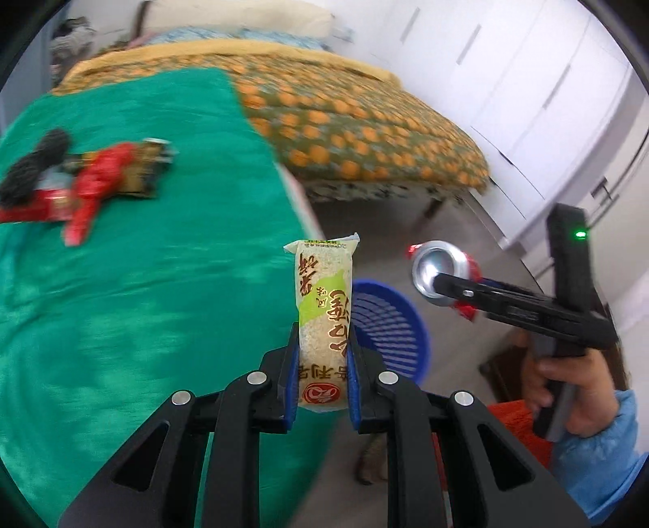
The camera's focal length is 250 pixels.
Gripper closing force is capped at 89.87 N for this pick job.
Which has the lower depth value, the blue basket @ 388,324 or the surface at 142,331?

surface at 142,331

distance camera the surface at 522,173
Report lengths in centimeters. A rough figure will do. Leave out the unit.

116

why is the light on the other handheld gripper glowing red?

It's not red, the light on that gripper is glowing green.

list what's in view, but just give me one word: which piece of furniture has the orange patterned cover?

Bed

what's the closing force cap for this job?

The closing force is capped at 89.87 N.

Quick one: depth of the surface at 419,182? Report lengths in centimeters. A rough figure will do. Leave out the unit.

71

From the camera's point of view, is the snack wrapper @ 324,321 or the green desk @ 121,305 farther away?

green desk

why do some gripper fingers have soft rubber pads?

Soft pads add friction and spread the load, so objects slip less and are less likely to get damaged.

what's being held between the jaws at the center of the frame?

a packaged snack

